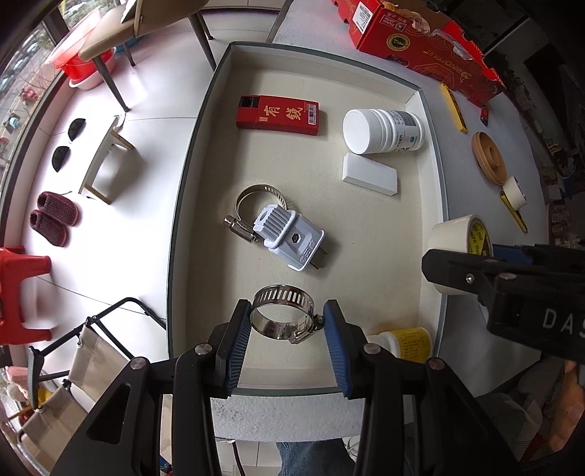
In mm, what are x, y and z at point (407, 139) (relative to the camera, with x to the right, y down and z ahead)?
(102, -93, 154)

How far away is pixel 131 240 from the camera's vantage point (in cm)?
63.2

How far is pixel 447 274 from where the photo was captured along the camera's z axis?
91 millimetres

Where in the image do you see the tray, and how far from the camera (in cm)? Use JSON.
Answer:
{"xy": [190, 154], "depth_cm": 12.9}

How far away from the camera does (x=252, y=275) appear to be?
158mm

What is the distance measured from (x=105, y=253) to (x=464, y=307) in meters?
0.95

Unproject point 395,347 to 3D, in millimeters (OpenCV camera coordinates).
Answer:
(80, 72, 140)

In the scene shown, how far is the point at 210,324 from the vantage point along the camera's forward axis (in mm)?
151

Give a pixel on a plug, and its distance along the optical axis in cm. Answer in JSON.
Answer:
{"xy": [288, 238], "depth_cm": 13.8}

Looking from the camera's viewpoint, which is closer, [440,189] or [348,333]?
[348,333]

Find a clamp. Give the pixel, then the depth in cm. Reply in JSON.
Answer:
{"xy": [248, 195], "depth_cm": 16.1}

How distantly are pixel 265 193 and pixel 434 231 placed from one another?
0.12m

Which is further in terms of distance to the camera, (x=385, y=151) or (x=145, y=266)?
(x=145, y=266)

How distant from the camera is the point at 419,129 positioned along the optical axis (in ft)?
0.50

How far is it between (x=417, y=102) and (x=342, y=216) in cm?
17.0

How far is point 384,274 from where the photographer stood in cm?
17.5

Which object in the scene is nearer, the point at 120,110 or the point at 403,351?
the point at 403,351

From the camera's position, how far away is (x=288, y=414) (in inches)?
6.03

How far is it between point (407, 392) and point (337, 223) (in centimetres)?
13.1

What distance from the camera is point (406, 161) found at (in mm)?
190
